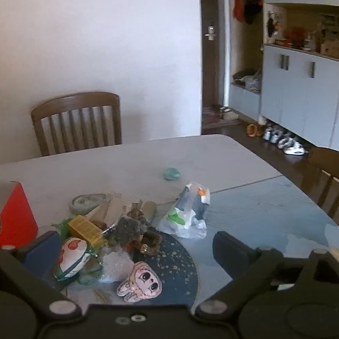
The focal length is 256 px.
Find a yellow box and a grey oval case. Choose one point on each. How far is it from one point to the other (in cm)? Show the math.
Yellow box: at (86, 231), depth ≈ 35.7 cm
Grey oval case: at (89, 201), depth ≈ 44.2 cm
Offset across the image ≈ 3.5 cm
Depth offset = 44.2 - 35.7 = 8.5 cm
Distance = √(offset across the image² + depth offset²) = √(3.5² + 8.5²) = 9.2 cm
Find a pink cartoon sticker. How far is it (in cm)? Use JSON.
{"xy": [143, 285], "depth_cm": 29.4}
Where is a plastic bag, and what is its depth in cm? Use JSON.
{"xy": [186, 215], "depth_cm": 36.6}
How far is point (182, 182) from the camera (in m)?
0.519
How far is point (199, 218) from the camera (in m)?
0.397
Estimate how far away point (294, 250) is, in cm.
34.0
